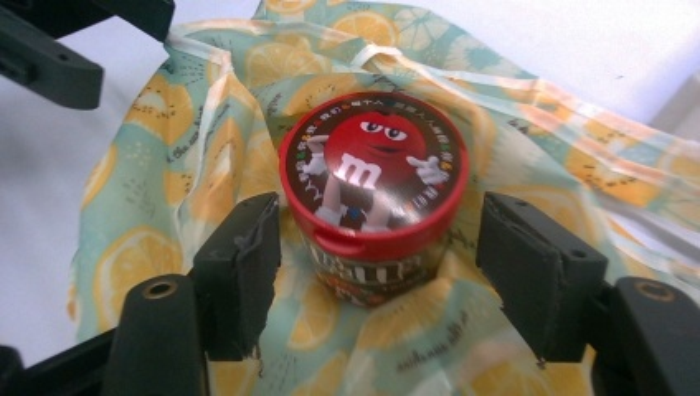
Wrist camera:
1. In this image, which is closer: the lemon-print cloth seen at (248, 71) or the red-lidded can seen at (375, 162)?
red-lidded can
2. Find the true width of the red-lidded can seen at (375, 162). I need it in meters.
0.060
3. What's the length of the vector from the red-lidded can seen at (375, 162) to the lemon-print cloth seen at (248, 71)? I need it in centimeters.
12.0
